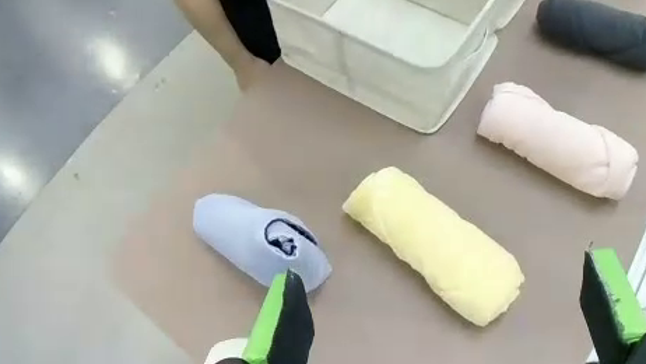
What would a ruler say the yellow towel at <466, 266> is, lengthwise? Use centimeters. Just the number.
21.9
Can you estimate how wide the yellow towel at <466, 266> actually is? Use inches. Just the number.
3.0
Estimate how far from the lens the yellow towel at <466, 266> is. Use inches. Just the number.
21.1
